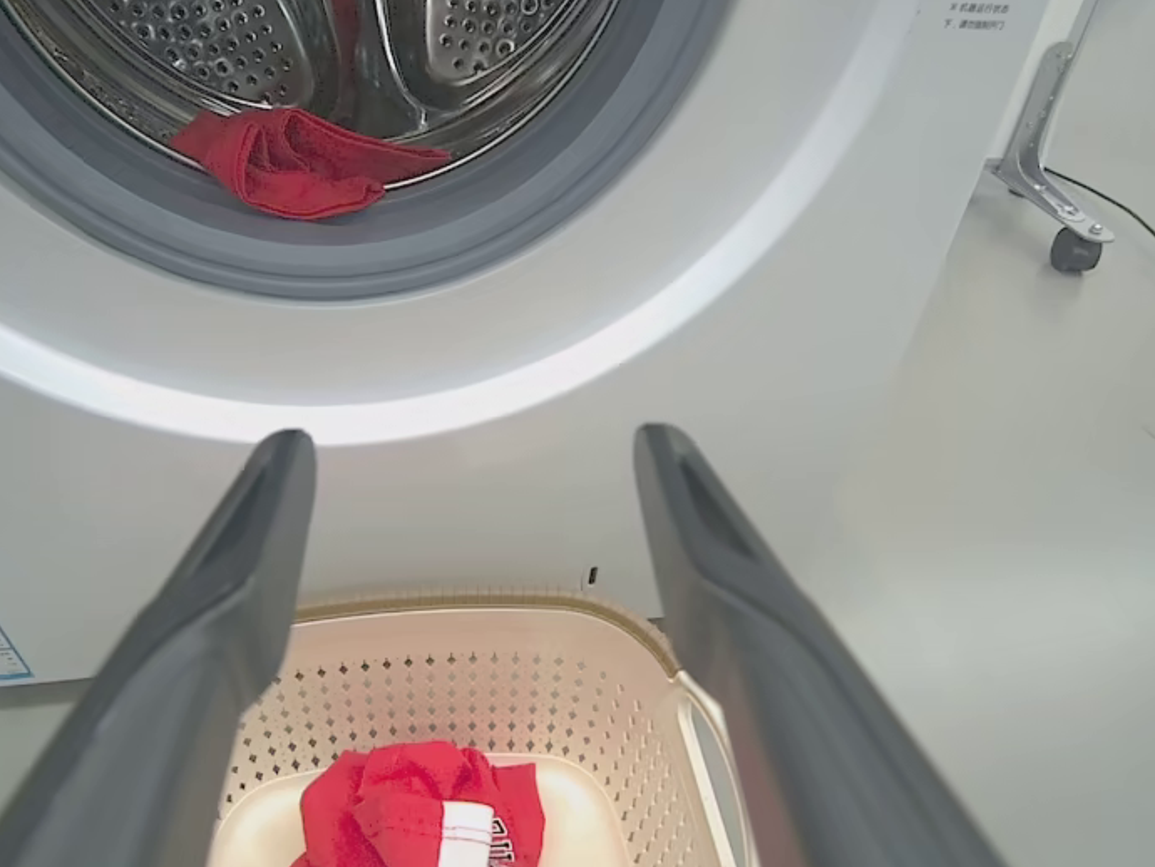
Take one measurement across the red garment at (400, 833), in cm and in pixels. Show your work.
Actual span ≈ 12.7 cm
Edge pixels: (305, 833), (543, 833)
Apparent span = 543 − 305 = 238 px
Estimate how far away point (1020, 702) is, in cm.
54.4
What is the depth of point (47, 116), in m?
0.330
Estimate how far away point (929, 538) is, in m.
0.651
